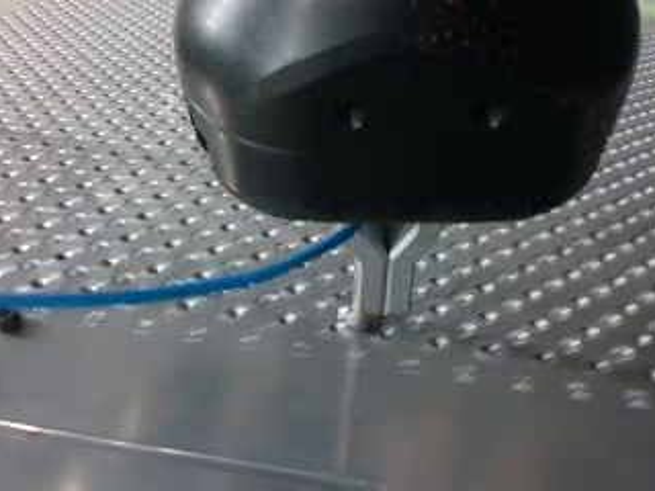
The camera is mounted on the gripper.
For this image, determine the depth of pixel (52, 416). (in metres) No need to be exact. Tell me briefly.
About 0.20 m.
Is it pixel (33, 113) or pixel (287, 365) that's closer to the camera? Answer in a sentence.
The nearer one is pixel (287, 365).
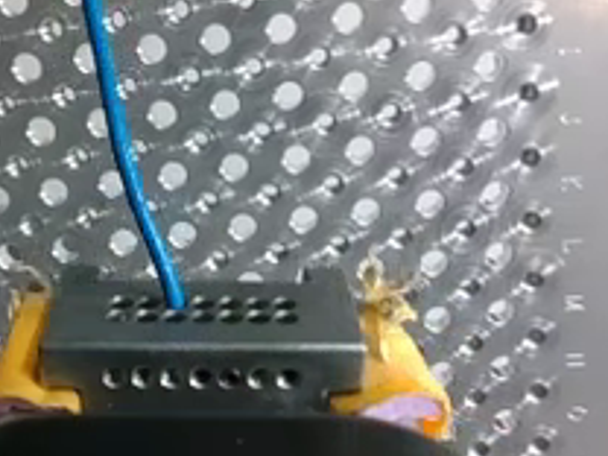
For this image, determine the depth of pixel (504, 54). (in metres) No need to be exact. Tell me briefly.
About 0.28 m.
